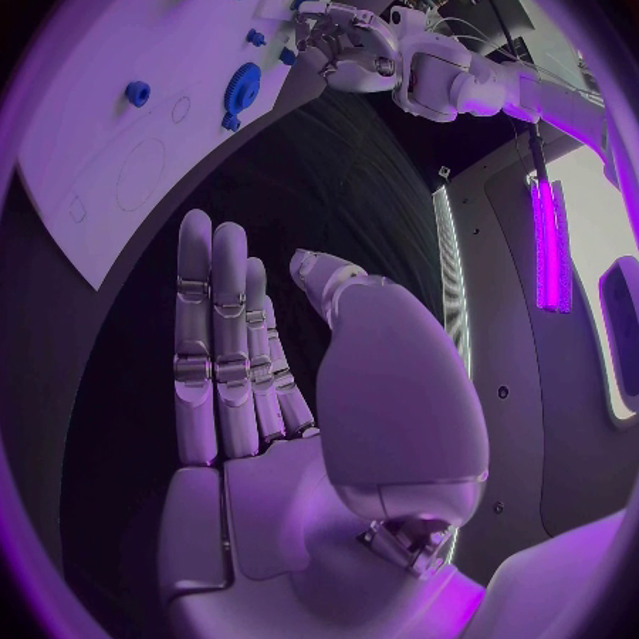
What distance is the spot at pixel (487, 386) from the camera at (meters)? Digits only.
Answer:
1.02
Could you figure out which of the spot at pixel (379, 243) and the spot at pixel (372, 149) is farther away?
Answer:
spot at pixel (372, 149)
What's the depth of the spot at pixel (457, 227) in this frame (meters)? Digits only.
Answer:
1.86
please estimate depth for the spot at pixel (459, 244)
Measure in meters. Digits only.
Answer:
1.76
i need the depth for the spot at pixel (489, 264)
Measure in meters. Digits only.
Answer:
1.33
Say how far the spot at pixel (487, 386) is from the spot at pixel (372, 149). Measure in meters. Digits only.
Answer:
1.87
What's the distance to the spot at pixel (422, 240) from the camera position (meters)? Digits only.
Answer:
1.74
